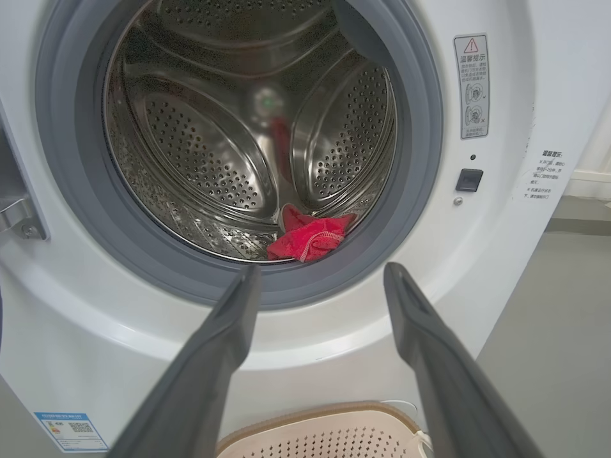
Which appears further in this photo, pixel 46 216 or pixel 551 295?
pixel 551 295

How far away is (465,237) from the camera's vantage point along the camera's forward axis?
12.19 inches

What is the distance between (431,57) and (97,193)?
0.300 m

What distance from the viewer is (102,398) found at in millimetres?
383

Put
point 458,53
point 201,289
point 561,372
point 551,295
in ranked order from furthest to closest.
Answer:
point 551,295
point 561,372
point 201,289
point 458,53

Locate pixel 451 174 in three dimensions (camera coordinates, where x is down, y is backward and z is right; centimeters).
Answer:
(-5.0, -28.1, 13.4)

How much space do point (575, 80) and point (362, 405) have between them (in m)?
0.422

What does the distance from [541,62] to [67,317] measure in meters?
0.476

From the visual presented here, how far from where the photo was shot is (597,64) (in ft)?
0.676

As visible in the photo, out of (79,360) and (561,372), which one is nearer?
(79,360)

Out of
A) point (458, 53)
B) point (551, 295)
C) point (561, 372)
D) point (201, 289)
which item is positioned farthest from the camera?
point (551, 295)

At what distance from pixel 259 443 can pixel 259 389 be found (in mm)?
67

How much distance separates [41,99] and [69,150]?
0.129 feet

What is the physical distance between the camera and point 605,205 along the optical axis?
1.300 metres

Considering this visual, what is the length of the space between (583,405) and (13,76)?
1.045 meters

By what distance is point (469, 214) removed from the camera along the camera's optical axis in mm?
299

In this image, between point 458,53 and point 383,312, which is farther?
point 383,312

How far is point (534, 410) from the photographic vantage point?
1.952 feet

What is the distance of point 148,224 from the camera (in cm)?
32.8

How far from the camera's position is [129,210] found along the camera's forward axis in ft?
1.026

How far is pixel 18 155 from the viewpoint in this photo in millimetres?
253

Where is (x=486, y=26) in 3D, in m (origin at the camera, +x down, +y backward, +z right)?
(-0.148, -0.220, 0.131)

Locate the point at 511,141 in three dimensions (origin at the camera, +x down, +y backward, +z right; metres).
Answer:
(-0.075, -0.257, 0.176)
